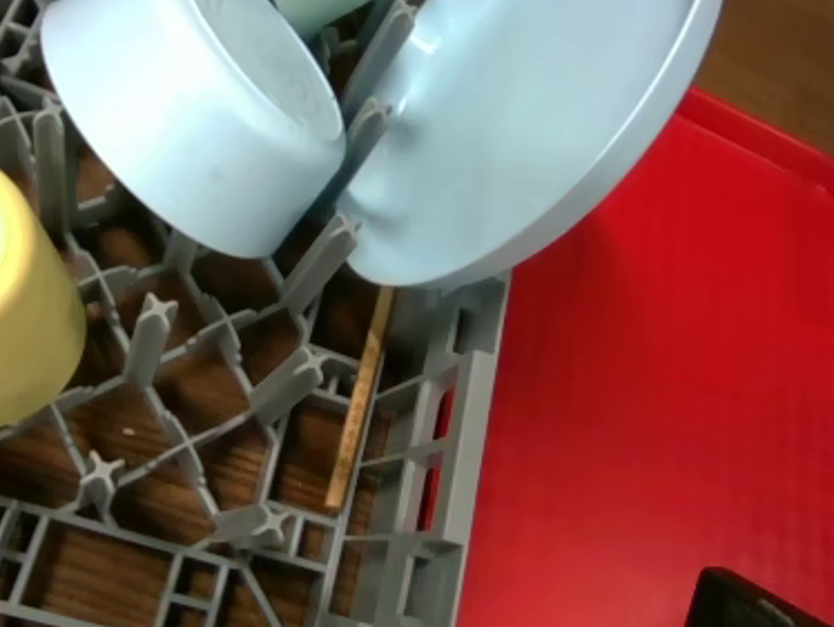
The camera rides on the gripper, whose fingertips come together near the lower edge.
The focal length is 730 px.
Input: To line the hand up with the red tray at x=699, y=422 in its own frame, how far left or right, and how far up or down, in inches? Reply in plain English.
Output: Aligning the claw with the red tray at x=699, y=422 in the tool frame takes 7.9 inches to the right and 5.6 inches down.
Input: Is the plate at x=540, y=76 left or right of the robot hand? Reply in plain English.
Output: The plate at x=540, y=76 lies to the gripper's right.
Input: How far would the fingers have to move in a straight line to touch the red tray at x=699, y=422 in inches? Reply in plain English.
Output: The red tray is located 14.5 inches from the end effector's fingertips.
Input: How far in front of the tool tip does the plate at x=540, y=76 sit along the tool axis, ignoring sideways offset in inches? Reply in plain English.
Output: The along-axis distance from the fingertips to the plate at x=540, y=76 works out to 8.3 inches.
